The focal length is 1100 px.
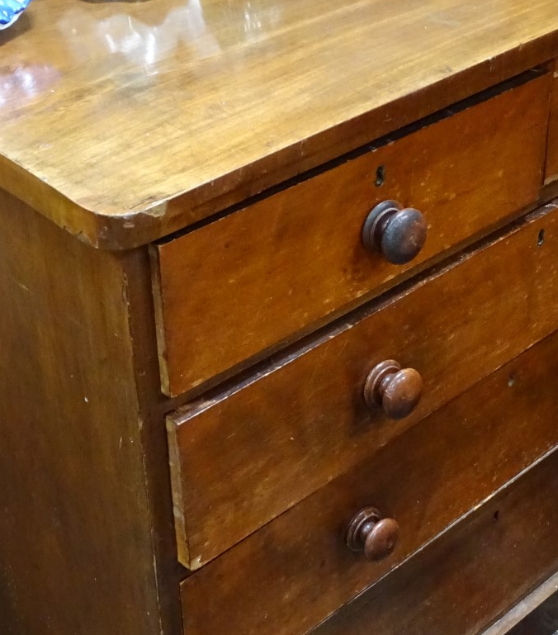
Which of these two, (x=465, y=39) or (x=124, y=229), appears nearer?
(x=124, y=229)

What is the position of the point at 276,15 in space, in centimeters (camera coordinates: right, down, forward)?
(0, -28, 102)

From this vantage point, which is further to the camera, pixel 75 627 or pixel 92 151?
pixel 75 627

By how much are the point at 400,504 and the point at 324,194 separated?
0.42 meters

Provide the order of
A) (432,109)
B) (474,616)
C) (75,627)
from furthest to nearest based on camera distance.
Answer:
(474,616) > (75,627) > (432,109)

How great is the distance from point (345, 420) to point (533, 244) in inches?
11.3

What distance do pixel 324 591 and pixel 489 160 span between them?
0.46m

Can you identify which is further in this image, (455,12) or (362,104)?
(455,12)

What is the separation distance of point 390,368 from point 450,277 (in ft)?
0.36

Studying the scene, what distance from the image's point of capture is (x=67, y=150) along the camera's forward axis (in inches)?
31.9

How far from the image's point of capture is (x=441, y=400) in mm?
1111

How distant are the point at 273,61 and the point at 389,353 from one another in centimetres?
28

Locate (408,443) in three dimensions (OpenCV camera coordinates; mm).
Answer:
(133, 130, 1120)

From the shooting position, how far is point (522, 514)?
4.53 feet

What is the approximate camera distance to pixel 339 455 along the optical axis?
102 centimetres

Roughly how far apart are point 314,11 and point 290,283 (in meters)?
0.29

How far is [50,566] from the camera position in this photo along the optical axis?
1.14 meters

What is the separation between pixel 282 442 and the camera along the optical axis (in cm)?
95

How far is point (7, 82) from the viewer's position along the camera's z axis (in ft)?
2.98

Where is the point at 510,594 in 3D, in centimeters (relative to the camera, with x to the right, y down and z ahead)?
(31, 37, 145)

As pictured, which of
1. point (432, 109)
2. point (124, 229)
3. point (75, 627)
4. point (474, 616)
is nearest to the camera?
point (124, 229)

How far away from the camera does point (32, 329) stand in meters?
0.95

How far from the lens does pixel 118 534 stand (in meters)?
0.98
